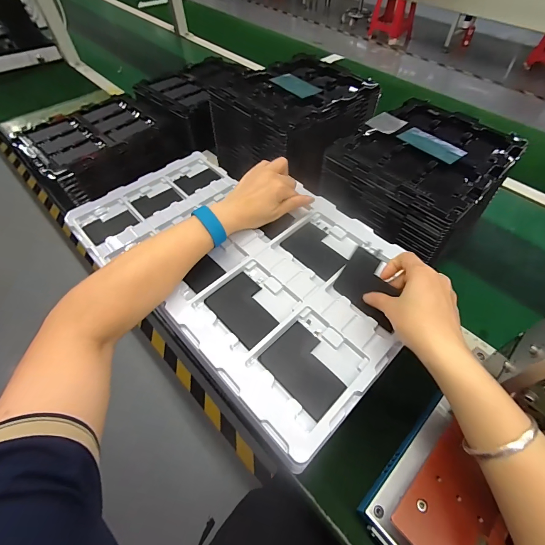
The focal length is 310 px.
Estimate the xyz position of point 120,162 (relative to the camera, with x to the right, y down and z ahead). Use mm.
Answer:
(-325, -239, 674)

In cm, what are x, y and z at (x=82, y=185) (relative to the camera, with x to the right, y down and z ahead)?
(-38.6, -18.0, 64.8)

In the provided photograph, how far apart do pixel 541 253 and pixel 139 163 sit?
0.850 m

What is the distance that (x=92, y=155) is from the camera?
65.1 centimetres

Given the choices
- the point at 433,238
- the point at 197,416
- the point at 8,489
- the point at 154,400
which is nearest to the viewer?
the point at 8,489

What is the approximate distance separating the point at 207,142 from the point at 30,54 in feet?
2.520

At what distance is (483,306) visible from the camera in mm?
522

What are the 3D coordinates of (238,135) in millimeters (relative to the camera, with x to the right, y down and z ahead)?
(-64, -271, 597)

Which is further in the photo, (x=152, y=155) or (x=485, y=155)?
(x=152, y=155)

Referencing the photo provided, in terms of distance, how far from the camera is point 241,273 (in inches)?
16.18

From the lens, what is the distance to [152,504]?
2.563 ft

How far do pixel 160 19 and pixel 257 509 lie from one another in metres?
1.959

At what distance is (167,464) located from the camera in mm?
860

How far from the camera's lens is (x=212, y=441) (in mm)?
1011

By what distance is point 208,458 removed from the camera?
93.6cm

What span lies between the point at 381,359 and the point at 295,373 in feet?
0.310

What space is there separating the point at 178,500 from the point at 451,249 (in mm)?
880

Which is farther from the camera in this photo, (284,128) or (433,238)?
(284,128)

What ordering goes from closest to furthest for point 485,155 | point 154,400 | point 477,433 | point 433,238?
point 477,433
point 433,238
point 485,155
point 154,400

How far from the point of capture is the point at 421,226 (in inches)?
15.92

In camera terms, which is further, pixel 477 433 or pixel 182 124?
pixel 182 124

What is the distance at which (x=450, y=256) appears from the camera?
593 mm

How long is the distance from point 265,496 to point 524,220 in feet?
2.406
